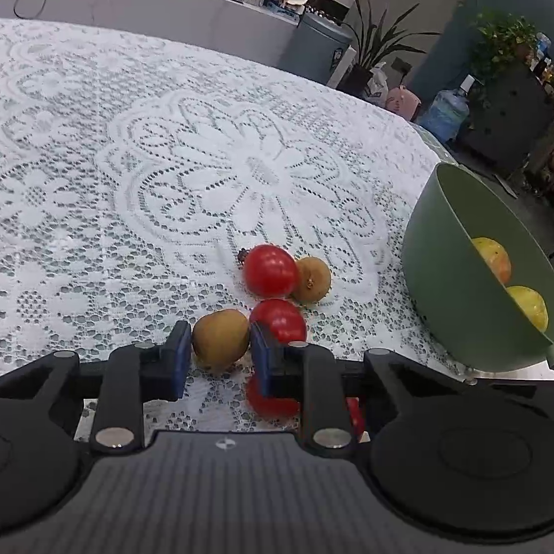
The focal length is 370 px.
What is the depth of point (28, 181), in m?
0.203
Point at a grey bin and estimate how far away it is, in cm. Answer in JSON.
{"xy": [315, 50], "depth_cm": 144.7}
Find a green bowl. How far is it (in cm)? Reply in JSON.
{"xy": [469, 312], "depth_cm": 20.0}
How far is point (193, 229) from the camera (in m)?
0.230
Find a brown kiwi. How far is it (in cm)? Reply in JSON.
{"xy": [312, 287], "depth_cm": 21.0}
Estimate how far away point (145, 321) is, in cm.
17.7
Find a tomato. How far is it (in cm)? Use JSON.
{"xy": [268, 267], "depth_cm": 19.8}
